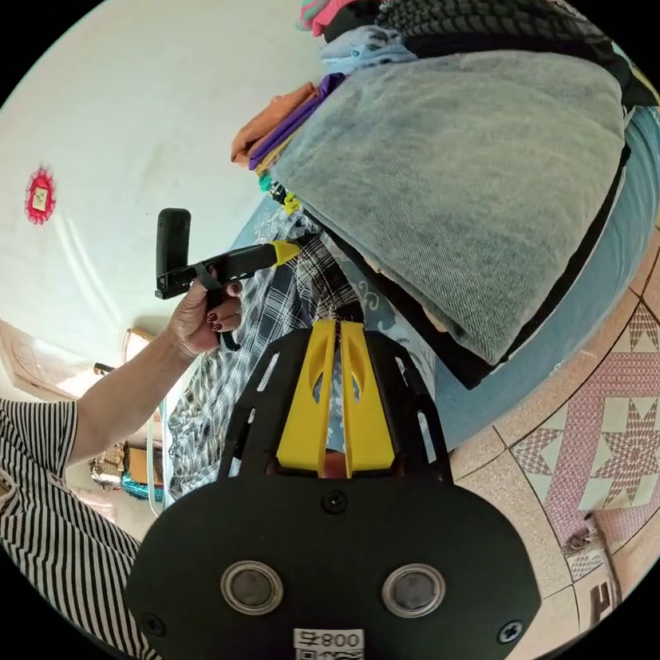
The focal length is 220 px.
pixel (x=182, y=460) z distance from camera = 0.70 meters
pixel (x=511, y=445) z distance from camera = 0.47 meters
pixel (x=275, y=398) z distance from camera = 0.08 meters
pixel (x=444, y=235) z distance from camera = 0.10 meters
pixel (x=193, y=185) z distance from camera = 0.72 meters
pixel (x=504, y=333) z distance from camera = 0.07 meters
